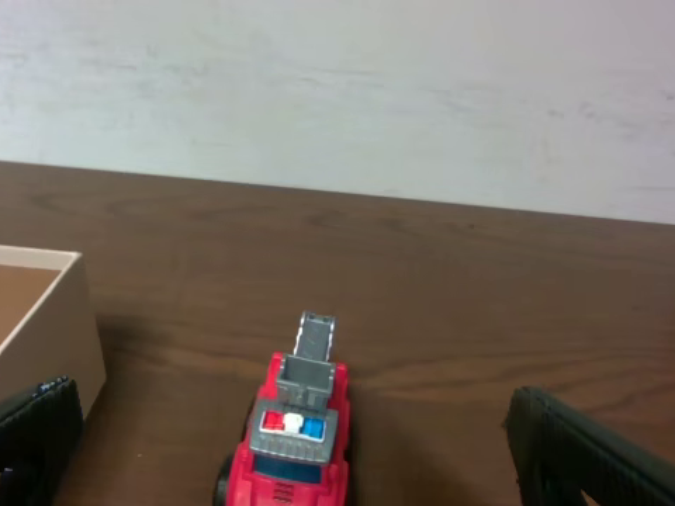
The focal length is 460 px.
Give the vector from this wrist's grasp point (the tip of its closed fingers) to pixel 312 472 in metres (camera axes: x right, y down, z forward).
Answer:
(-0.001, 0.067, 0.115)

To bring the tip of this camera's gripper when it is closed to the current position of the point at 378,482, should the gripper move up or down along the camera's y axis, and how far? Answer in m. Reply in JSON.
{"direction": "down", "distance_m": 0.100}

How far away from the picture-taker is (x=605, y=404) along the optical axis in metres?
0.350

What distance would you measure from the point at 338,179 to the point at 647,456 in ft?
1.769

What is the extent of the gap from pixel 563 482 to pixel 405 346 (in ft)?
0.950

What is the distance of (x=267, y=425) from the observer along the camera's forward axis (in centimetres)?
20.9

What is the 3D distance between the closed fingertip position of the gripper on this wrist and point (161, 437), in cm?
21.7

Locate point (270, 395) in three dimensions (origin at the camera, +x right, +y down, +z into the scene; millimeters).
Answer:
(-34, 72, 230)

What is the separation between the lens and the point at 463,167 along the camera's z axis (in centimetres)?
59.4

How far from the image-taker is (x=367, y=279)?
1.474ft

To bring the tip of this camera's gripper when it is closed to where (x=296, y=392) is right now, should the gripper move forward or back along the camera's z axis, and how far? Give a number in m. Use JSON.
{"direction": "forward", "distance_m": 0.116}

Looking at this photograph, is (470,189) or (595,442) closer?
(595,442)

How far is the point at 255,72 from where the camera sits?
1.696 ft

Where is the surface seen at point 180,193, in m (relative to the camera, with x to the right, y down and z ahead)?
(-0.199, -0.076, 0.561)

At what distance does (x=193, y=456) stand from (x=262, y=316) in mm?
136

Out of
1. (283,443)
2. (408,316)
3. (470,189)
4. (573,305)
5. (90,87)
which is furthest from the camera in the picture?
(470,189)

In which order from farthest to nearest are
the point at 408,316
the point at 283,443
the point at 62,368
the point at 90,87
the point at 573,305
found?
the point at 90,87
the point at 573,305
the point at 408,316
the point at 62,368
the point at 283,443

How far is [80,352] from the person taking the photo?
0.259m

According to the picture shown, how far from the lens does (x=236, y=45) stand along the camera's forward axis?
0.501 metres

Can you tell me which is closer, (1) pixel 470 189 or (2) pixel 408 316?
(2) pixel 408 316

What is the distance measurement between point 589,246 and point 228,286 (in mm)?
429

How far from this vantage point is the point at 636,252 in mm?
574

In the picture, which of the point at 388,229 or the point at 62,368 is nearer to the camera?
the point at 62,368

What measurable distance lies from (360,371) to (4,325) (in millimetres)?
243

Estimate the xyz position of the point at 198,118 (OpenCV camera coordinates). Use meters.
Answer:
(-0.170, -0.164, 0.543)

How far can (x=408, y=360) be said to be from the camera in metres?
0.360

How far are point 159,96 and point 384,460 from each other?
1.533 feet
